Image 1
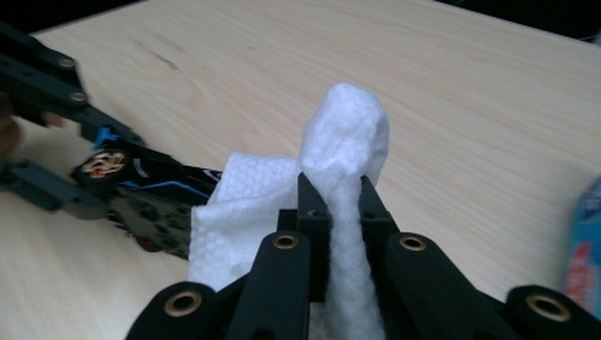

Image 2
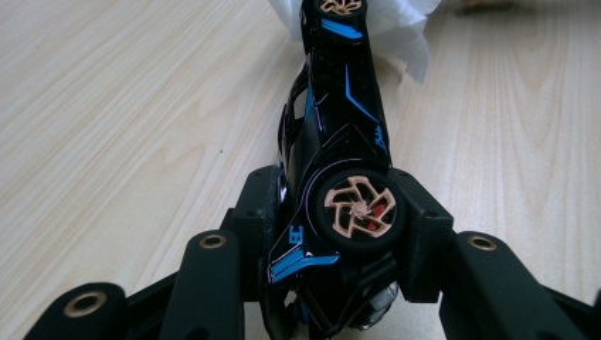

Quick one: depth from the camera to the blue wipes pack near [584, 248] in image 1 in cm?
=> The blue wipes pack near [584, 248] in image 1 sits about 15.2 centimeters away.
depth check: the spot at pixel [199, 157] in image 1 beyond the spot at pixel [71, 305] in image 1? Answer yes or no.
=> Yes
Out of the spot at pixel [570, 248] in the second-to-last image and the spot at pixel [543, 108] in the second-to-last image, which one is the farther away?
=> It's the spot at pixel [543, 108] in the second-to-last image.
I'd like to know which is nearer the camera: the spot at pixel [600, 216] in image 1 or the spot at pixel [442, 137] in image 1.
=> That's the spot at pixel [600, 216] in image 1.
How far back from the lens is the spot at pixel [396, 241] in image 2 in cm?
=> It's roughly 7.4 centimeters from the lens.
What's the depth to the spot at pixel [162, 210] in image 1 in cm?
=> That's 14.4 centimeters.
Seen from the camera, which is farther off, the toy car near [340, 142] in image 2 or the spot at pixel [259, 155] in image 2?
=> The spot at pixel [259, 155] in image 2 is the farther one.
